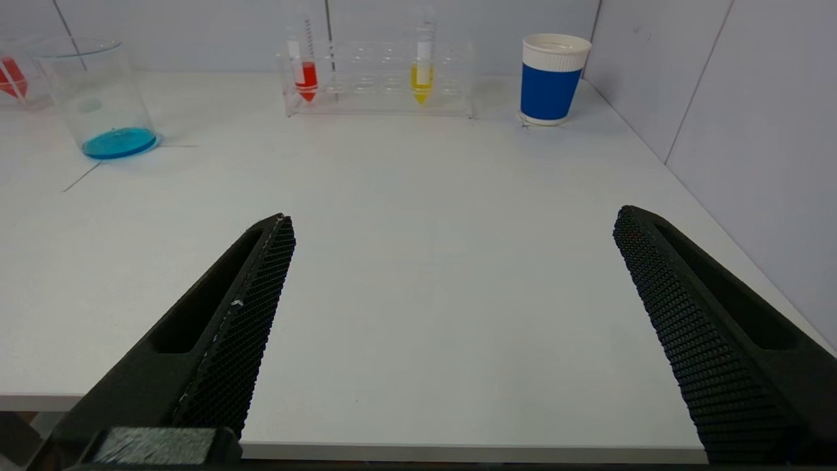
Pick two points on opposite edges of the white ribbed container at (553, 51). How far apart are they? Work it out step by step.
True size: about 10.8 cm
Opposite edges: (553, 125), (557, 34)
Apparent size = sqrt((557 - 553)^2 + (125 - 34)^2) = 91 px
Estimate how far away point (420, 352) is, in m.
0.26
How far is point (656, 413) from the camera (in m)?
0.23
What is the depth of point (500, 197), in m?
0.39
